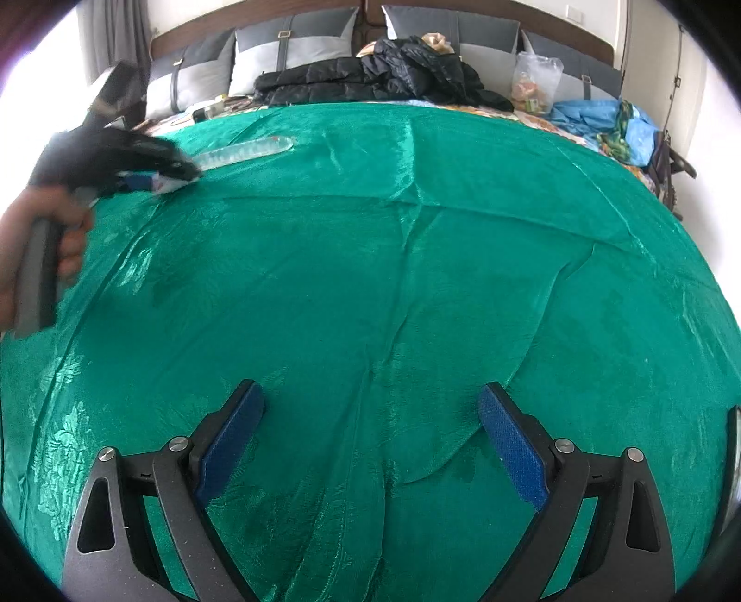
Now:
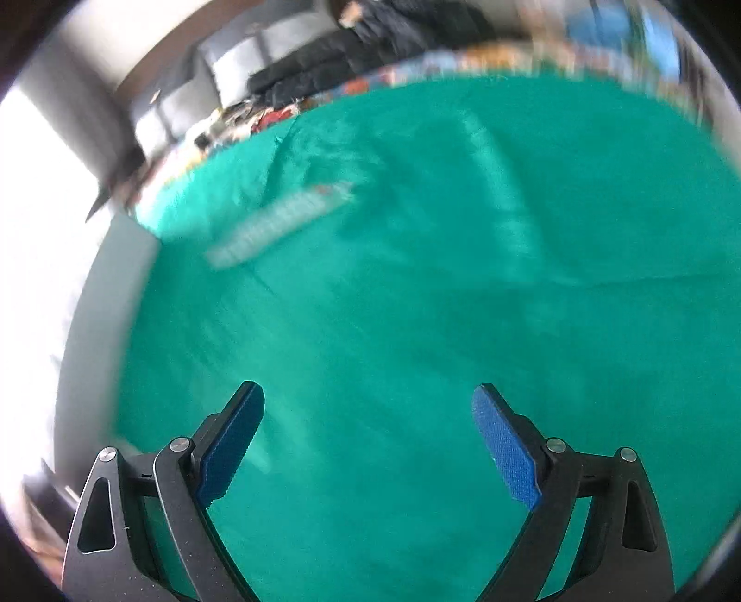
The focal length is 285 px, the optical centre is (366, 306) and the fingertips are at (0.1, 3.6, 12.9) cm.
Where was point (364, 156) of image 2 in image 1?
[318, 132]
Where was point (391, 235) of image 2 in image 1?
[314, 170]
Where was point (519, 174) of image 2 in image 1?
[427, 155]
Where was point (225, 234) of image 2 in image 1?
[191, 159]
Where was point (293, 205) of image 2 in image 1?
[251, 148]
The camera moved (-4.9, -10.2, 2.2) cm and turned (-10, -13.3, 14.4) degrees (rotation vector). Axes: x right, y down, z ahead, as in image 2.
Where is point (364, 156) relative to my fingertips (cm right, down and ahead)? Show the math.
Match in image 1: (318, 132)
Lens distortion: too large to triangulate
Depth by eye ≈ 24.4 cm
Right of the camera ≈ -0.2 cm
Down from the camera ≈ -14.2 cm
From the fingertips = (right, down, depth) - fingertips = (-0.2, -14.2, 24.4) - (0.1, 3.6, 12.9) = (-0.3, -17.8, 11.5) cm
Between the fingers? no
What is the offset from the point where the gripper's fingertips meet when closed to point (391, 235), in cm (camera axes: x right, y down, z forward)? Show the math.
Match in image 1: (314, 170)
Lens distortion: too large to triangulate
Depth by eye ≈ 19.2 cm
Right of the camera = (x - centre x) × depth / focal length = (391 - 366) × 19.2 / 285 = 1.7 cm
Down from the camera = (y - centre y) × depth / focal length = (235 - 306) × 19.2 / 285 = -4.8 cm
From the fingertips = (right, down, depth) - fingertips = (1.7, -4.8, 19.2) - (0.1, 3.6, 12.9) = (1.6, -8.4, 6.3) cm
Between the fingers? no
